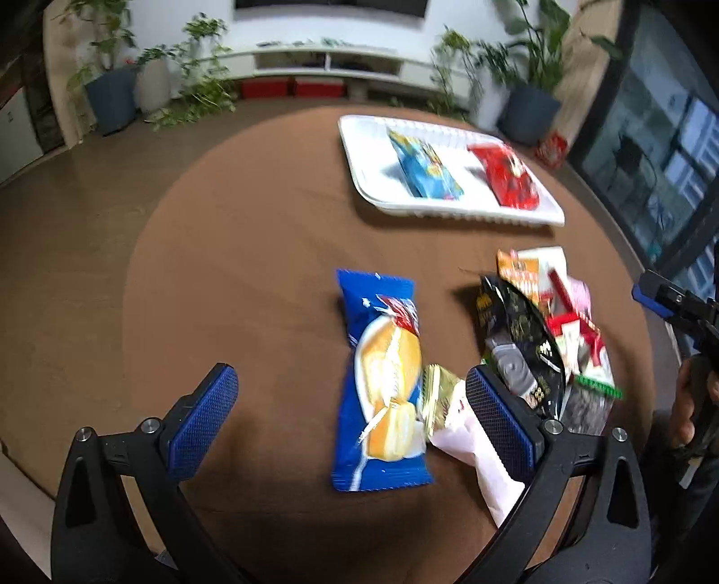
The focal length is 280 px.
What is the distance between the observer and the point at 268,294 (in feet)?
0.80

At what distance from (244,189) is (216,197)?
0.04m

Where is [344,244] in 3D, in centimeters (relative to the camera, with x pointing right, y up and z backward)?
(-0.8, 4.5, -28.5)

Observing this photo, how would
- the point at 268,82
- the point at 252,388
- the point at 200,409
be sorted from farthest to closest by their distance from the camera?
the point at 268,82 → the point at 252,388 → the point at 200,409

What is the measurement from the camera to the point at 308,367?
0.689 ft

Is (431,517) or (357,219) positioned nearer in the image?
(431,517)

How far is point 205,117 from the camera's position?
149.5cm

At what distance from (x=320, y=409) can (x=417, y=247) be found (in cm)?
19.6

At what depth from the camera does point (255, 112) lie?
1542 mm

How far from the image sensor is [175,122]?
4.632 feet

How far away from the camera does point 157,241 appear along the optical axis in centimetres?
25.6

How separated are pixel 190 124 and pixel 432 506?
7.117 ft

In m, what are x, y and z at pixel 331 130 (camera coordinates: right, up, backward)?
(-0.036, 0.283, -0.439)

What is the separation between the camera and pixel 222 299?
0.23 meters

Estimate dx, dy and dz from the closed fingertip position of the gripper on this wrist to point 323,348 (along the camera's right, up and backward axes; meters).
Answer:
(-0.023, -0.015, -0.090)

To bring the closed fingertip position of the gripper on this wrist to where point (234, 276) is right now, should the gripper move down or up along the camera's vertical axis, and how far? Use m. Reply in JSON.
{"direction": "up", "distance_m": 0.045}

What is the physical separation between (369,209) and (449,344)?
0.18 m

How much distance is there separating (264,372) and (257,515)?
0.379 ft

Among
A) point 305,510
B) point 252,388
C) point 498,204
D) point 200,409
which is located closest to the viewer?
point 200,409

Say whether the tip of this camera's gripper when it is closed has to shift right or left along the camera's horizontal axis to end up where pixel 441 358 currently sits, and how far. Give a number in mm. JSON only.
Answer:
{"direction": "right", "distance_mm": 78}

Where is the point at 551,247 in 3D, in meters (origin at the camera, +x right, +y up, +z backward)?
(0.307, 0.061, -0.341)

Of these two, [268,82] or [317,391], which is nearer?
[317,391]

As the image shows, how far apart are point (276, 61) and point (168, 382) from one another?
90.49 inches

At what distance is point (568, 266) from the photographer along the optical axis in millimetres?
326

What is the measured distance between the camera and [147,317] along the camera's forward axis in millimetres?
209

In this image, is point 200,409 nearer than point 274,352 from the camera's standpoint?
Yes

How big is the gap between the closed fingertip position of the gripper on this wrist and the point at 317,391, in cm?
8.7
